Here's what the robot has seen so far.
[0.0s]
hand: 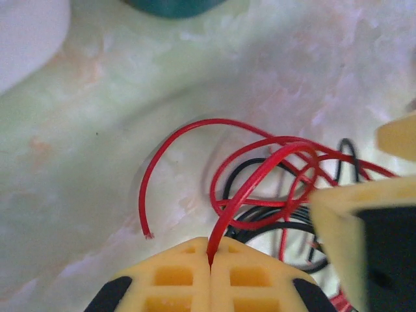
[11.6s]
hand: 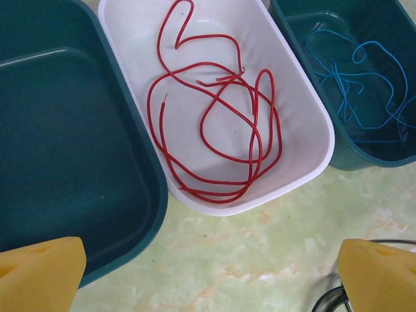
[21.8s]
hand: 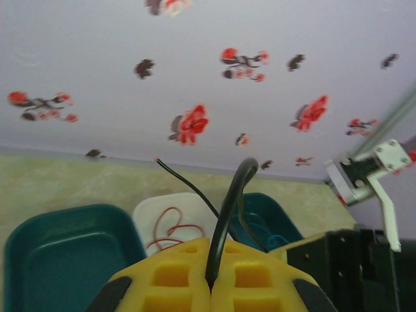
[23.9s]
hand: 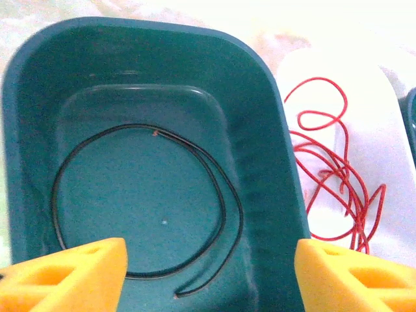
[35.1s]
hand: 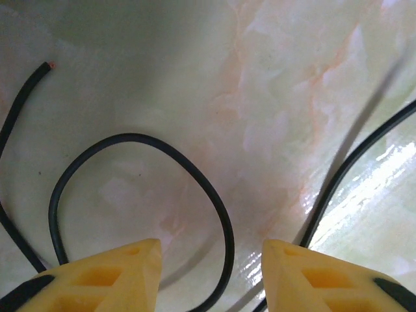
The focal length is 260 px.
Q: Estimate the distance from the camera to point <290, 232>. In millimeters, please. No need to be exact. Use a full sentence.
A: As far as I can tell, point <290, 232> is 102mm from the camera.
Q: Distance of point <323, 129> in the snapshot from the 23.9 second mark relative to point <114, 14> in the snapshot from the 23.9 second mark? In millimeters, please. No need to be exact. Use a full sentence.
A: The distance from point <114, 14> in the snapshot from the 23.9 second mark to point <323, 129> in the snapshot from the 23.9 second mark is 245mm.
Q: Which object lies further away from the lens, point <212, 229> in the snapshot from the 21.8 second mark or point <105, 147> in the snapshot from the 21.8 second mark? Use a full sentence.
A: Measured from the camera, the farther of point <212, 229> in the snapshot from the 21.8 second mark and point <105, 147> in the snapshot from the 21.8 second mark is point <105, 147> in the snapshot from the 21.8 second mark.
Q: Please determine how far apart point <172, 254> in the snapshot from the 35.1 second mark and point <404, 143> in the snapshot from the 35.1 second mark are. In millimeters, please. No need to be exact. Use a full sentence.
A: Point <404, 143> in the snapshot from the 35.1 second mark lies at a distance from point <172, 254> in the snapshot from the 35.1 second mark of about 100mm.
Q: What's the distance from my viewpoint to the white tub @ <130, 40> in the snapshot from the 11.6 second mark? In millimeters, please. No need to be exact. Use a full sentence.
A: The white tub @ <130, 40> in the snapshot from the 11.6 second mark appears at a camera distance of 287mm.
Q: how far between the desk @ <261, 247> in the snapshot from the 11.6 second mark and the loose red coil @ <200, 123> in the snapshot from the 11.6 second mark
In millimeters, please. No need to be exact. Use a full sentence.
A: Measured in 3D, the distance from the desk @ <261, 247> in the snapshot from the 11.6 second mark to the loose red coil @ <200, 123> in the snapshot from the 11.6 second mark is 141mm.
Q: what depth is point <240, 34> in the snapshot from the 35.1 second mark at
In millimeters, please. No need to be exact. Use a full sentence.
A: The camera is separated from point <240, 34> in the snapshot from the 35.1 second mark by 91mm.
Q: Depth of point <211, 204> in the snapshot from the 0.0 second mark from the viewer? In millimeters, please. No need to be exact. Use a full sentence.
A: Point <211, 204> in the snapshot from the 0.0 second mark is at a depth of 147mm.
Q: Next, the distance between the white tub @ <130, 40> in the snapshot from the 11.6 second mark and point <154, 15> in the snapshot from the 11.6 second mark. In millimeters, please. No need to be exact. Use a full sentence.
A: The vector from the white tub @ <130, 40> in the snapshot from the 11.6 second mark to point <154, 15> in the snapshot from the 11.6 second mark has a length of 40mm.
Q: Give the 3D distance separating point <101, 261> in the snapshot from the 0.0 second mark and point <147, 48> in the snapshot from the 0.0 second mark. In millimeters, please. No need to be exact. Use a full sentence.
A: Going straight from point <101, 261> in the snapshot from the 0.0 second mark to point <147, 48> in the snapshot from the 0.0 second mark covers 119mm.
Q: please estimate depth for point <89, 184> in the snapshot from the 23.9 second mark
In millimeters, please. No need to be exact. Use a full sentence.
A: From where the picture was taken, point <89, 184> in the snapshot from the 23.9 second mark is about 179mm away.
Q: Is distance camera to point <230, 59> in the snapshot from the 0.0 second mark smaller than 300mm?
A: Yes
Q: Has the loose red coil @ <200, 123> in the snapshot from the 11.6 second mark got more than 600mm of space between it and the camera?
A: No
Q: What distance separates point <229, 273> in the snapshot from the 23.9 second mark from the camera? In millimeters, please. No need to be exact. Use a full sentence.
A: Point <229, 273> in the snapshot from the 23.9 second mark sits 212mm from the camera.
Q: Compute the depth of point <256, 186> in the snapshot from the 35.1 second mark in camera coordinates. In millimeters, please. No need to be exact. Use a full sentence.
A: Point <256, 186> in the snapshot from the 35.1 second mark is at a depth of 100mm.
